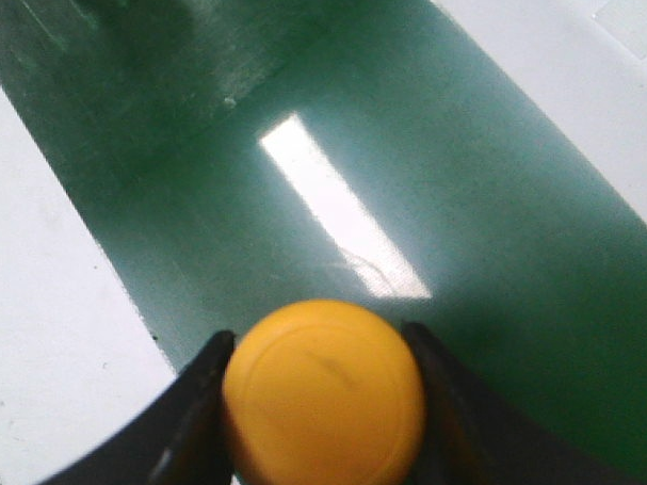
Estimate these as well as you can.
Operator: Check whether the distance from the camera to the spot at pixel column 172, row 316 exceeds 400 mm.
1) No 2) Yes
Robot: 1) No
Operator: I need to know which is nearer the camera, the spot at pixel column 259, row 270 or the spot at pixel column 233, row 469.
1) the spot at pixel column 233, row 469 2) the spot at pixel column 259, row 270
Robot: 1) the spot at pixel column 233, row 469
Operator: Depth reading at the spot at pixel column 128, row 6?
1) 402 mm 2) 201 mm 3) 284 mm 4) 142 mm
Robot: 2) 201 mm
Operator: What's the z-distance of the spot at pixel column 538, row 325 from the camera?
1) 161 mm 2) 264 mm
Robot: 1) 161 mm
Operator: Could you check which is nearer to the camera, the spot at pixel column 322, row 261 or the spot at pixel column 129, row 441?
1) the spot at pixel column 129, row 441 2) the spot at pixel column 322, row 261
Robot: 1) the spot at pixel column 129, row 441
